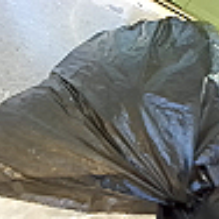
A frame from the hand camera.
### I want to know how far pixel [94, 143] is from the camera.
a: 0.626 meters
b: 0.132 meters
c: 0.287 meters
b

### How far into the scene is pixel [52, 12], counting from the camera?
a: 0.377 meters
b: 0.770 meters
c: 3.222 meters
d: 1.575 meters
b

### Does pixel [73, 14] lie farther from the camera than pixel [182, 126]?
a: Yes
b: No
a

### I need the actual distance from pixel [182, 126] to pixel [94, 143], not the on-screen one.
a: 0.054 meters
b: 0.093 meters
a

